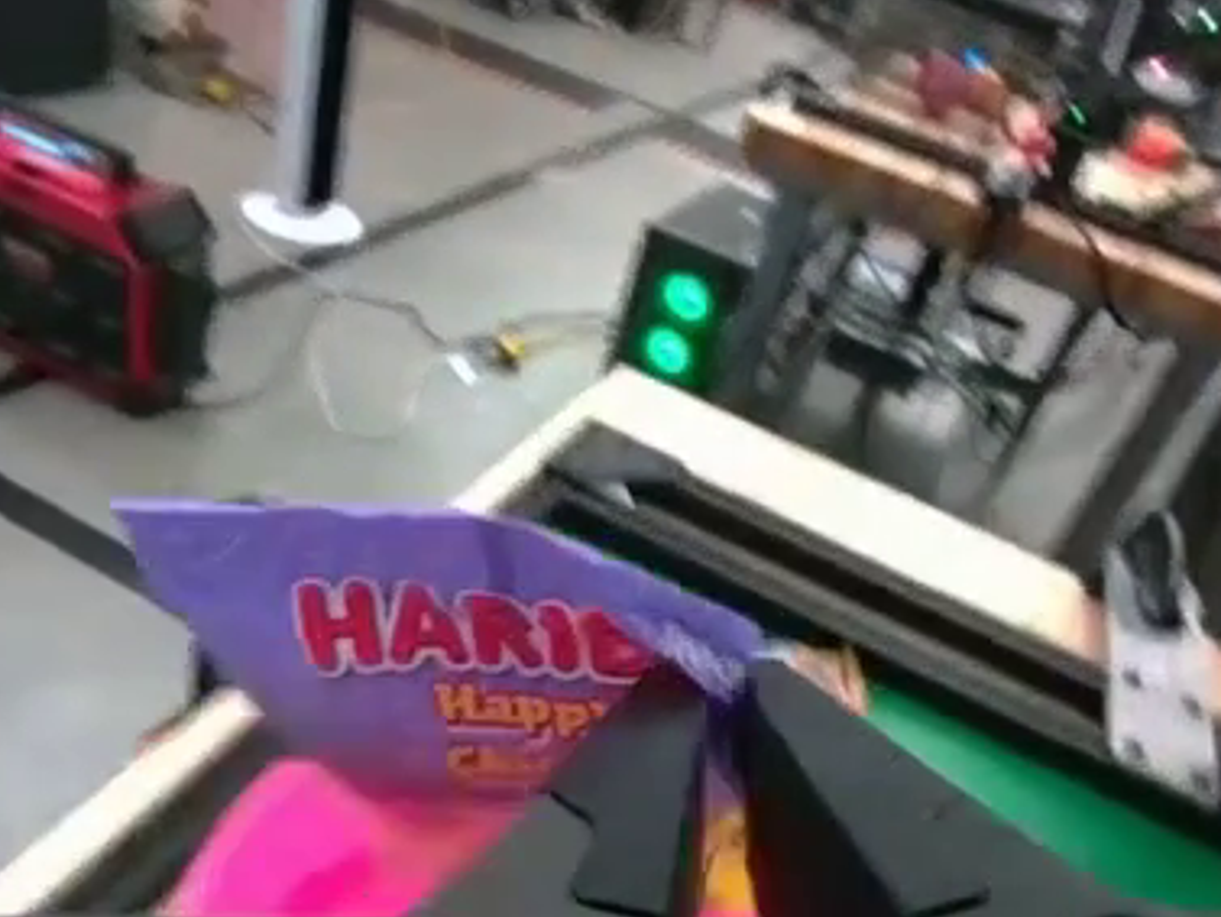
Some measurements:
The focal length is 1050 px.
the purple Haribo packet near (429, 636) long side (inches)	2.3
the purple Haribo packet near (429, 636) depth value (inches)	4.2
